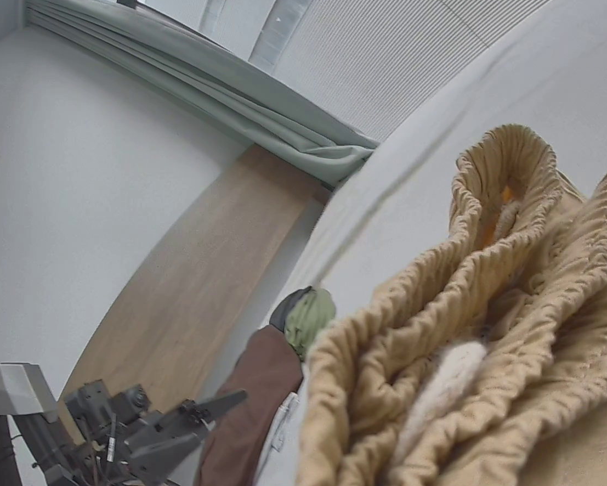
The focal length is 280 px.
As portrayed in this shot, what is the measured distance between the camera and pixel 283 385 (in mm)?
412

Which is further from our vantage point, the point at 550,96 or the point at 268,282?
the point at 268,282

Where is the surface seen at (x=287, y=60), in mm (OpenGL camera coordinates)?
(-98, 782, -1174)

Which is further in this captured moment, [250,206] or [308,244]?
[250,206]

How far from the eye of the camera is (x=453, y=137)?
0.443 metres

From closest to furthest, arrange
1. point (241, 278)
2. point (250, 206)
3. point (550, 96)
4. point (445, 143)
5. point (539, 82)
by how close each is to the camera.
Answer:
point (550, 96)
point (539, 82)
point (445, 143)
point (241, 278)
point (250, 206)

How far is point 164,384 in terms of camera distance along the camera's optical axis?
2.631 ft

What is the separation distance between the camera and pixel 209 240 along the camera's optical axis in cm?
111.2

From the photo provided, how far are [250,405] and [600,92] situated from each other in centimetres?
60.7

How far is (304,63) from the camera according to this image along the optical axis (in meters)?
1.154

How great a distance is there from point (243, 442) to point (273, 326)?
23.3cm

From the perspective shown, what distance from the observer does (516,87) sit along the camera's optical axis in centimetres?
34.1

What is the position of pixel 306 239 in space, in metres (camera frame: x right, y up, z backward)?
(0.014, 0.016, -1.283)

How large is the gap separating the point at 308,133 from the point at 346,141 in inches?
6.66

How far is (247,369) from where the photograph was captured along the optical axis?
1.646 ft

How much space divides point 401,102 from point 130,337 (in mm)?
1296

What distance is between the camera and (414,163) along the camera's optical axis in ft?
1.742

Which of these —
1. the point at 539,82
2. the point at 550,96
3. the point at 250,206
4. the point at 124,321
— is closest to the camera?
the point at 550,96

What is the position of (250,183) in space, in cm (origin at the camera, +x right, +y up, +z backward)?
(-24.0, 26.6, -131.3)

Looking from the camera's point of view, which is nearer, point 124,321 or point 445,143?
point 445,143

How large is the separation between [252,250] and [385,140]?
70.9 centimetres

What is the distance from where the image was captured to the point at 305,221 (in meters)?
1.338

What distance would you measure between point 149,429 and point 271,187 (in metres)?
1.190
